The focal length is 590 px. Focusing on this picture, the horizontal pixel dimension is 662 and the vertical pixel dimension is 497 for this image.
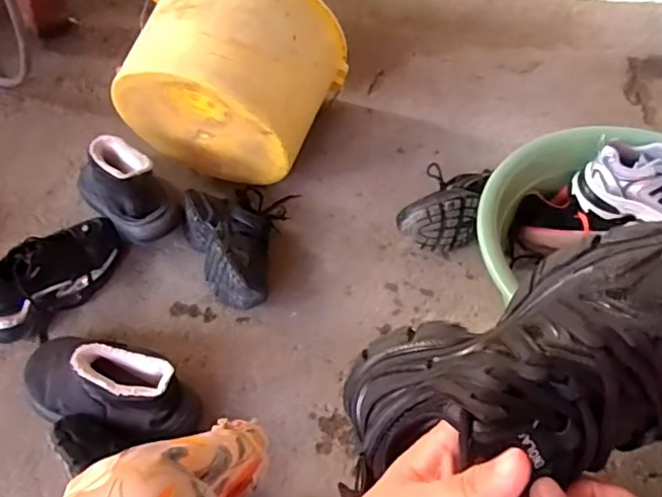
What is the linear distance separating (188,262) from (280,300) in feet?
0.605

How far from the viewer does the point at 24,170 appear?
114.6 centimetres

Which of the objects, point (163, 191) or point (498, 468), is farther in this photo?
point (163, 191)

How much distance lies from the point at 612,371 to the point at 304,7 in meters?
0.925

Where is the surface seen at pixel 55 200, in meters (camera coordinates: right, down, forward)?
(-0.520, -0.091, 1.118)

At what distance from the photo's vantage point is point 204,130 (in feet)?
3.321

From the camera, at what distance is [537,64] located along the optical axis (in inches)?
51.15

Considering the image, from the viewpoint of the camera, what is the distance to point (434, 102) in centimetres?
125.2

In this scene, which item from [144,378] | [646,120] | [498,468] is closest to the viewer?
[498,468]

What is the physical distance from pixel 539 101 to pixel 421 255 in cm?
48.2

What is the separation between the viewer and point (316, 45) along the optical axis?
40.98 inches

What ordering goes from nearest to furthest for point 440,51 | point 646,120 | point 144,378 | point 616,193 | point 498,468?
point 498,468 → point 144,378 → point 616,193 → point 646,120 → point 440,51

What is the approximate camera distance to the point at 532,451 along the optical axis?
0.886 feet

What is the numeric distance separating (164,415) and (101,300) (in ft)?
0.914

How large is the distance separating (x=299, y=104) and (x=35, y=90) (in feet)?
2.067

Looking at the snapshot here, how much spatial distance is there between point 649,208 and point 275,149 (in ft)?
1.948

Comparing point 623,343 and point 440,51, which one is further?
point 440,51

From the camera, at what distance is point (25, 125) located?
1226 millimetres

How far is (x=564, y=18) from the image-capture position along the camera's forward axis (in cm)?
135.2

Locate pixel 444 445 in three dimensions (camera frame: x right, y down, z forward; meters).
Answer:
(0.053, 0.092, 0.272)

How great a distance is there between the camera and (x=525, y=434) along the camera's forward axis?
26.2 cm

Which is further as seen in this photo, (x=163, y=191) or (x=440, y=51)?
(x=440, y=51)

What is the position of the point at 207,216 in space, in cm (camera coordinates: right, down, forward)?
(-20.2, -5.2, 96.4)
